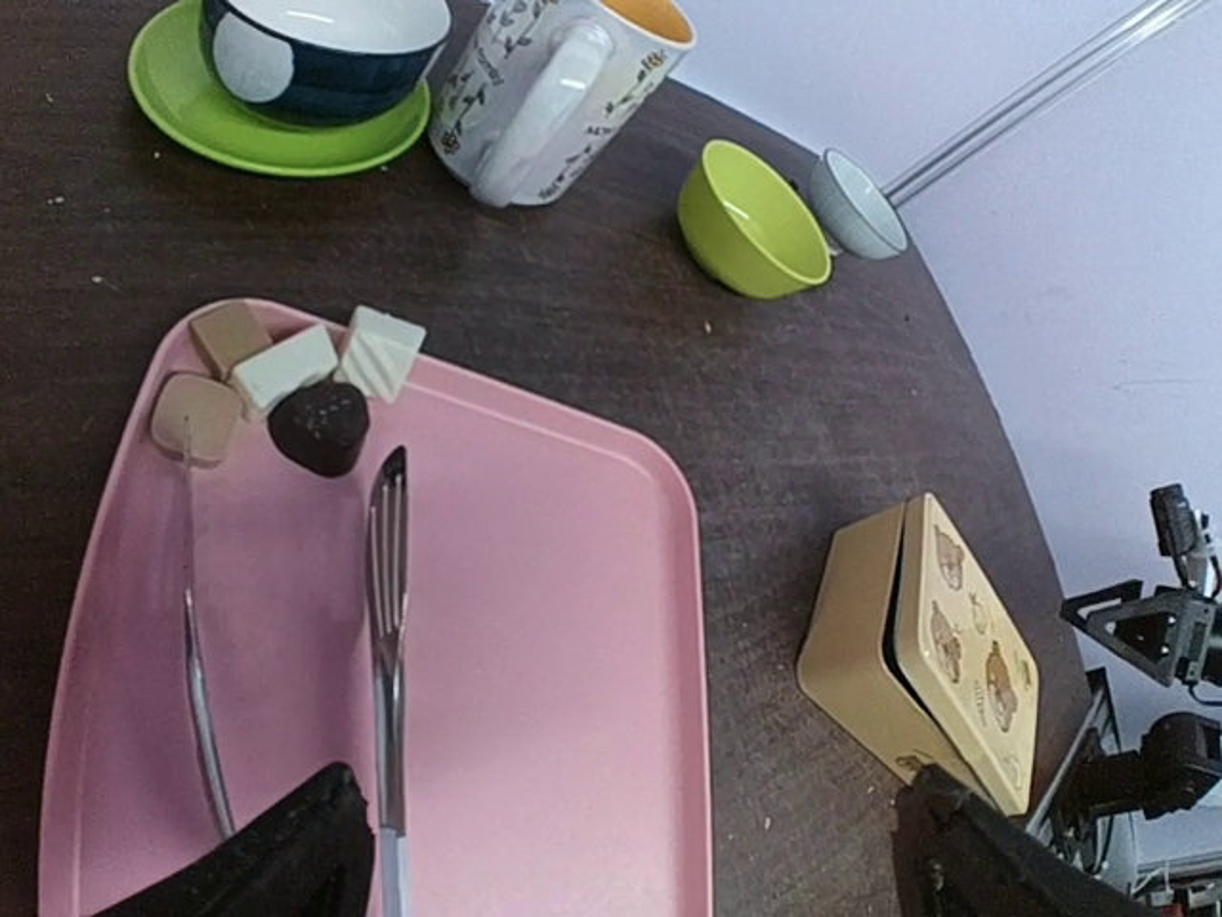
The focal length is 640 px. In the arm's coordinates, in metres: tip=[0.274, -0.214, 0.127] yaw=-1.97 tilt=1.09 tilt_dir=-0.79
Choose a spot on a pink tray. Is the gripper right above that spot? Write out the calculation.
Pink tray: pixel (558, 725)
Spot straight below the gripper: (412, 802)
Gap right in the picture ≈ 0.050 m
Gap up in the picture ≈ 0.032 m
Picture right, in the arm's axes = (cos(yaw), sin(yaw)) = (cos(-1.97), sin(-1.97)) = (-0.389, -0.921)
Picture up, in the arm's axes = (-sin(yaw), cos(yaw)) = (0.921, -0.389)
Move = gap right × picture right + gap up × picture up = 0.050 × (-0.389, -0.921) + 0.032 × (0.921, -0.389) = (0.010, -0.058) m
New position = tip + move = (0.274, -0.214) + (0.010, -0.058) = (0.284, -0.272) m
Distance to move = √(0.010² + (-0.058)²) = 0.059 m
Lined up (within 0.02 m)? 0.059 ≥ 0.02, so no
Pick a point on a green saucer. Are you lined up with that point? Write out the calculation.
Green saucer: pixel (176, 90)
Spot straight below the gripper: (412, 802)
Gap right in the picture ≈ -0.173 m
Gap up in the picture ≈ 0.238 m
Picture right, in the arm's axes = (cos(yaw), sin(yaw)) = (cos(-1.97), sin(-1.97)) = (-0.389, -0.921)
Picture up, in the arm's axes = (-sin(yaw), cos(yaw)) = (0.921, -0.389)
Move = gap right × picture right + gap up × picture up = -0.173 × (-0.389, -0.921) + 0.238 × (0.921, -0.389) = (0.286, 0.067) m
New position = tip + move = (0.274, -0.214) + (0.286, 0.067) = (0.560, -0.147) m
Distance to move = √(0.286² + 0.067²) = 0.294 m
Lined up (within 0.02 m)? 0.294 ≥ 0.02, so no
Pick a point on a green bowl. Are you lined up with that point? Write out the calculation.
Green bowl: pixel (736, 253)
Spot straight below the gripper: (412, 802)
Gap right in the picture ≈ 0.122 m
Gap up in the picture ≈ 0.286 m
Picture right, in the arm's axes = (cos(yaw), sin(yaw)) = (cos(-1.97), sin(-1.97)) = (-0.389, -0.921)
Picture up, in the arm's axes = (-sin(yaw), cos(yaw)) = (0.921, -0.389)
Move = gap right × picture right + gap up × picture up = 0.122 × (-0.389, -0.921) + 0.286 × (0.921, -0.389) = (0.216, -0.224) m
New position = tip + move = (0.274, -0.214) + (0.216, -0.224) = (0.490, -0.438) m
Distance to move = √(0.216² + (-0.224)²) = 0.311 m
Lined up (within 0.02 m)? 0.311 ≥ 0.02, so no
